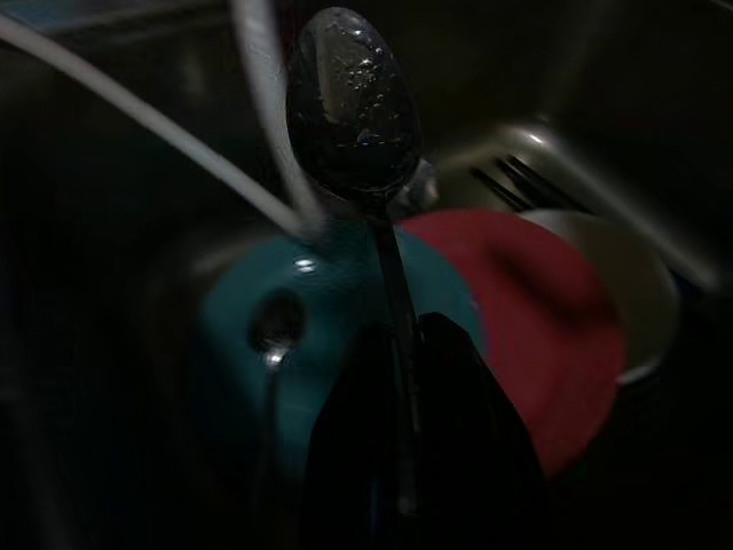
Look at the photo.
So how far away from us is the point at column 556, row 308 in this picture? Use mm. 324 millimeters.
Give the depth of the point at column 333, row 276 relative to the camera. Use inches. 14.4 inches.
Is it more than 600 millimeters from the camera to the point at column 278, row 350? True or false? False.
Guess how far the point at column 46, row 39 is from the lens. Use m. 0.225 meters.
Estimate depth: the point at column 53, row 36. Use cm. 23.2 centimeters.
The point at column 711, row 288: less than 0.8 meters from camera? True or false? True.
